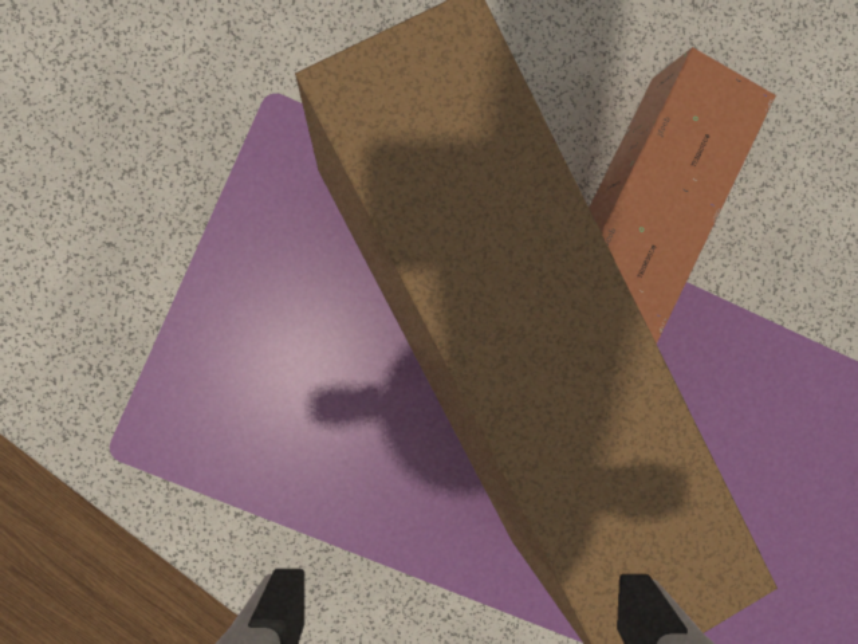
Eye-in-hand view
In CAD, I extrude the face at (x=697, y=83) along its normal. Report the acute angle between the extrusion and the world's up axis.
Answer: ~0 deg
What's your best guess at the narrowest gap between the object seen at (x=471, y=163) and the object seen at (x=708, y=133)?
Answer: ~0.3 inches
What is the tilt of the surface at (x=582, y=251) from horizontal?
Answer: ~0 deg
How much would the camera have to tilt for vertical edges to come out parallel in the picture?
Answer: ~84 deg
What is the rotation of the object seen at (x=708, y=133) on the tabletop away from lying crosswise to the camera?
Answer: ~63 deg
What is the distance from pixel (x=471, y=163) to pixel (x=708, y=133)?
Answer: ~7.5 inches
